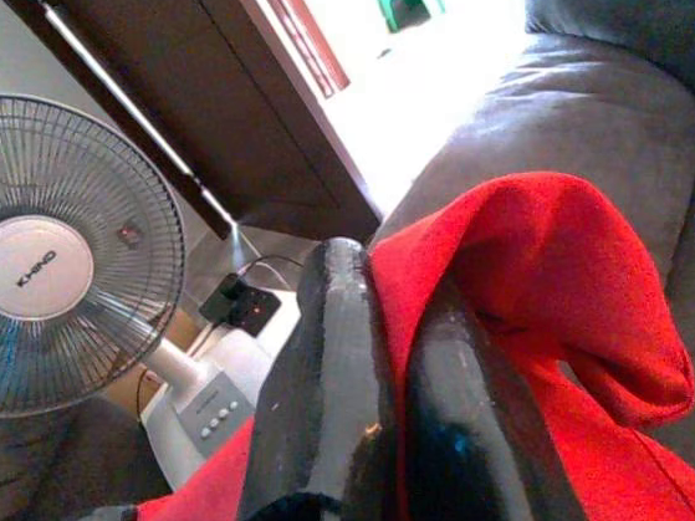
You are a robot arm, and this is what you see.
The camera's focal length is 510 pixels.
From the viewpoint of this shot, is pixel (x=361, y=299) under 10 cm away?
Yes.
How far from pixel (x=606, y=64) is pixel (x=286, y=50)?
approx 65.5 cm
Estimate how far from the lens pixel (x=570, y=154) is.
49.9 cm.
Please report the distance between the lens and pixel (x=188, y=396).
Looks like 80.2 cm.
